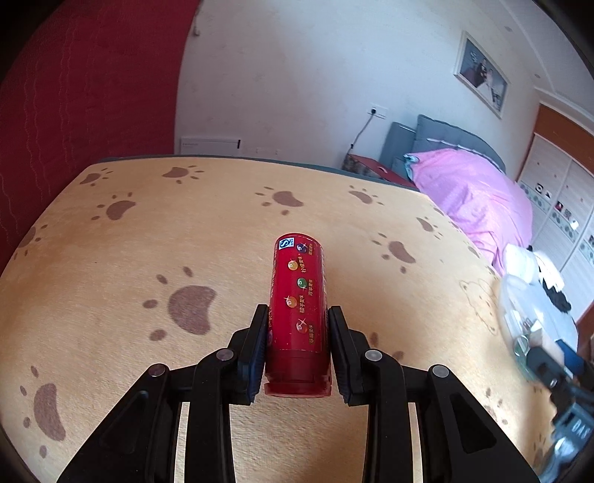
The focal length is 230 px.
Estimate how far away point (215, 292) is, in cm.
17.1
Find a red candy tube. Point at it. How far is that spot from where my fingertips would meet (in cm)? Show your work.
Where the fingertips would meet: pixel (296, 311), depth: about 13.1 cm
Red candy tube: pixel (297, 351), depth: about 9.1 cm
Forward = object depth - fingertip depth = 9.1 - 13.1 = -4.0 cm
Right of the fingertips: about 0.0 cm
Down from the fingertips: about 0.8 cm
Distance = sqrt(forward^2 + right^2 + down^2) = sqrt((-4.0)^2 + 0.0^2 + 0.8^2) = 4.1 cm
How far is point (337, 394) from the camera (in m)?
0.132
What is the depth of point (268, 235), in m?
0.239
